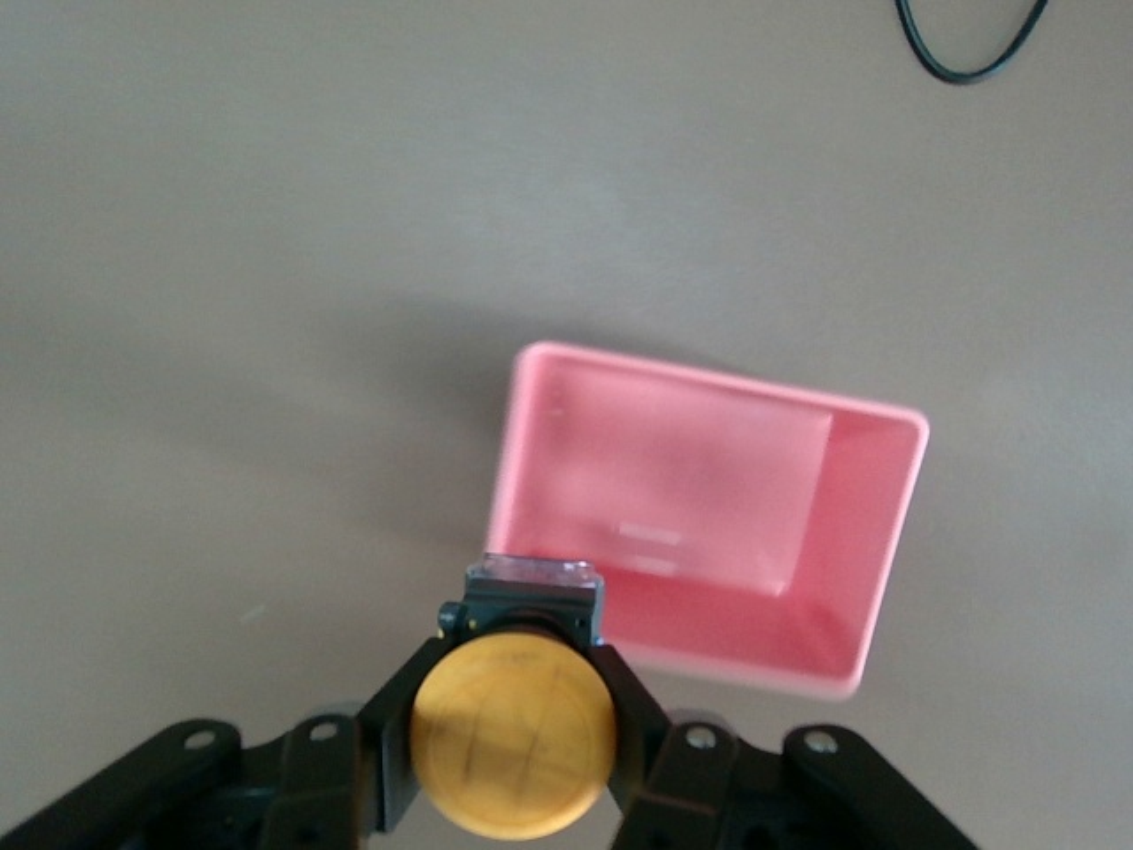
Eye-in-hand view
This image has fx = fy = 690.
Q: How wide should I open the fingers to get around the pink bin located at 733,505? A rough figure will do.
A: Roughly 14 cm
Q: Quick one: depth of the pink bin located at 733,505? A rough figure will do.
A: Roughly 31 cm
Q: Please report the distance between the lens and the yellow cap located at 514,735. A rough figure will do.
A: Roughly 12 cm
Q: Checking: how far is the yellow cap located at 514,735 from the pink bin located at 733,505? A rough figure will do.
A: Roughly 21 cm
